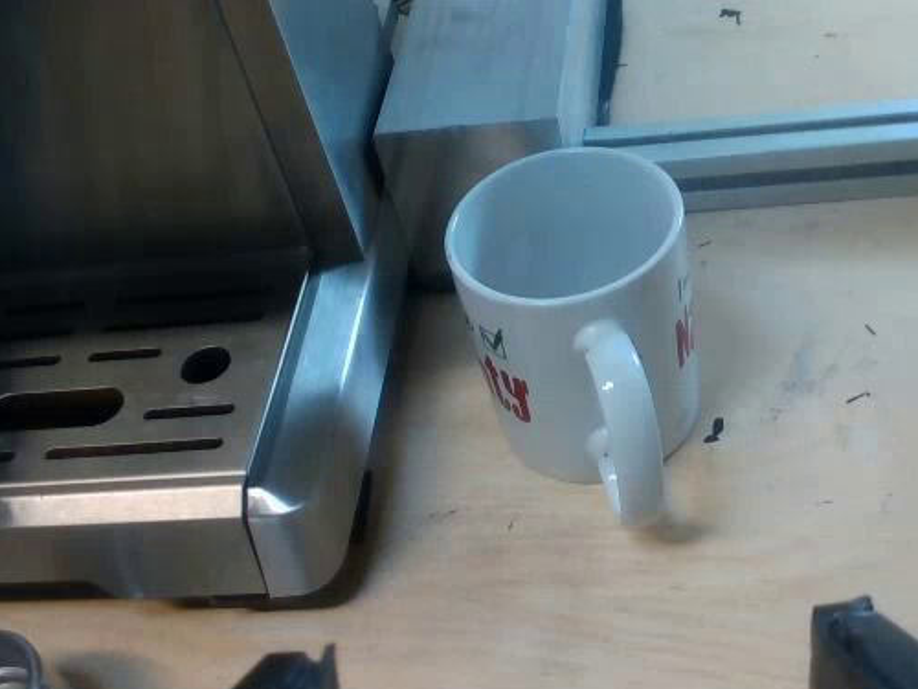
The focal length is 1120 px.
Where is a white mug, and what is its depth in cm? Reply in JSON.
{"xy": [571, 318], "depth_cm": 35.7}
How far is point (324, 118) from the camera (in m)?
0.414
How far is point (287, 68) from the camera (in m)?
0.390
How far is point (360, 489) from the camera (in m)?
0.416
